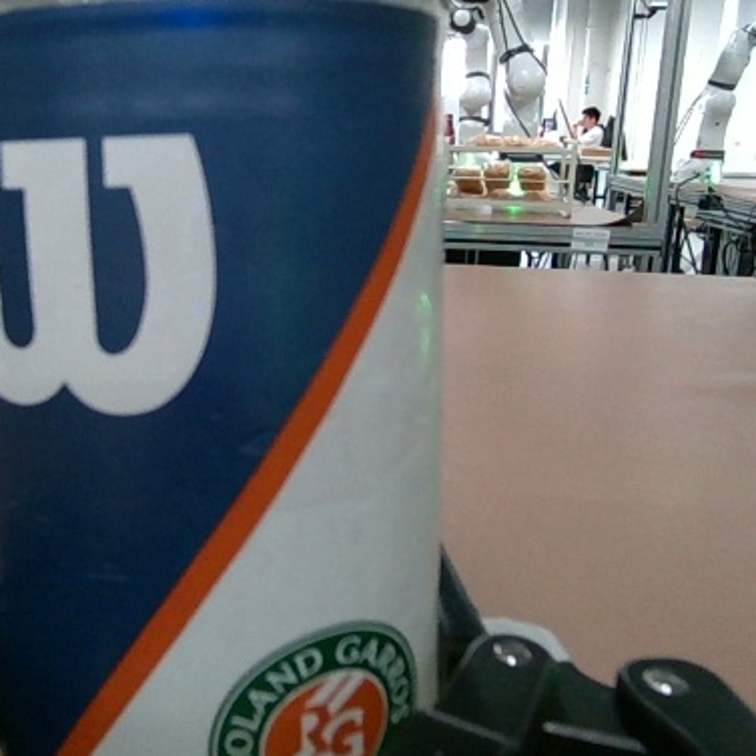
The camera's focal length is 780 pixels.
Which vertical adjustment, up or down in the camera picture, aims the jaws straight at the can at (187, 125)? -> up
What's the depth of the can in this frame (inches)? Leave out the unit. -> 3.2
